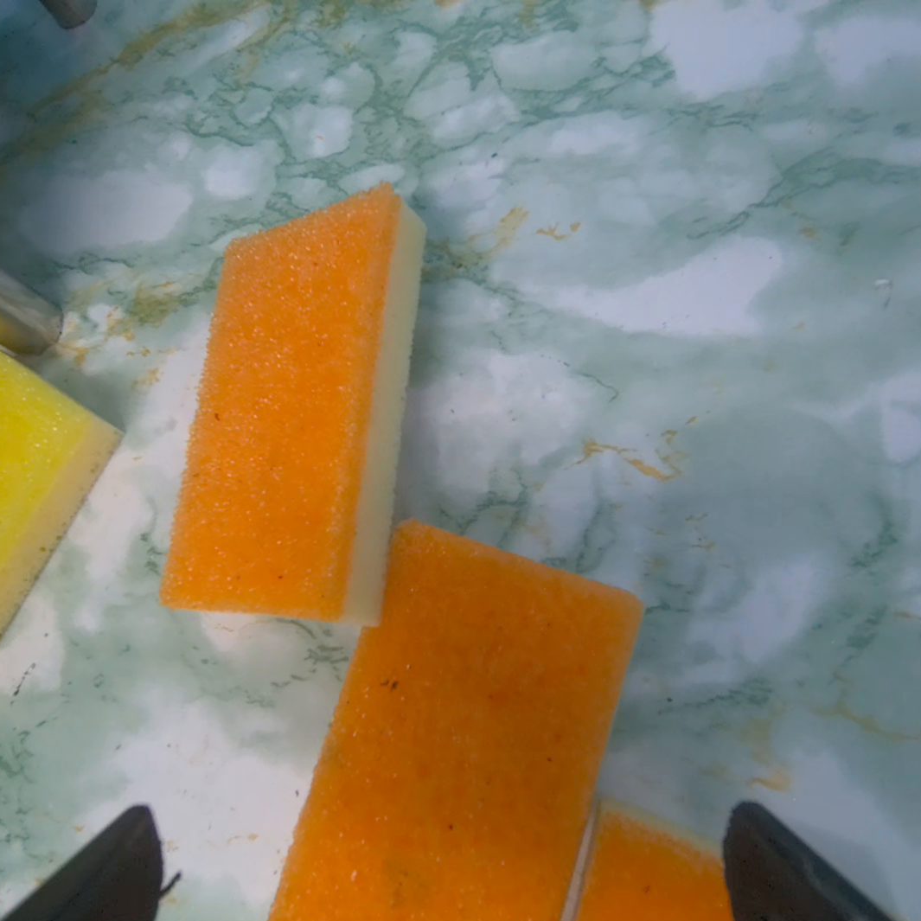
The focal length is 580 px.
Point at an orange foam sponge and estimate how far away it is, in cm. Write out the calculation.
Location: (414, 920)
Edges: (319, 759), (580, 841)
Span in the image = √((580 − 319)² + (841 − 759)²) = 274 px
Physical span ≈ 6.7 cm
Distance from the camera = focal length × physical span ÷ span in the image = 580 × 6.7 ÷ 274 = 14.2 cm
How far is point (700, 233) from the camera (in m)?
0.180
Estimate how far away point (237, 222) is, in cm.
22.5
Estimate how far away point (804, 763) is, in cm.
14.4
